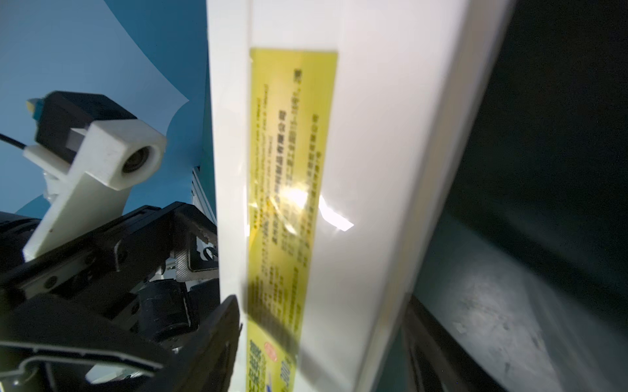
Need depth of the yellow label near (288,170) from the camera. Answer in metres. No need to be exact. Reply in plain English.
The yellow label near (288,170) is at a depth of 0.06 m.
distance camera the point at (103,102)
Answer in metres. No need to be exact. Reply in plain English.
The point at (103,102) lies at roughly 0.12 m from the camera.
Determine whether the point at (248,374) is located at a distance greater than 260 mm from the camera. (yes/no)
No.
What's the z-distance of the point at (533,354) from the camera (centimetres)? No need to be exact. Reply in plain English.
The point at (533,354) appears at a camera distance of 10 cm.
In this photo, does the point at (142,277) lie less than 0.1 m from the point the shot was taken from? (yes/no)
No.
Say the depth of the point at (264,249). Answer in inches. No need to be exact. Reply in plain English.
From the lens, the point at (264,249) is about 3 in away.
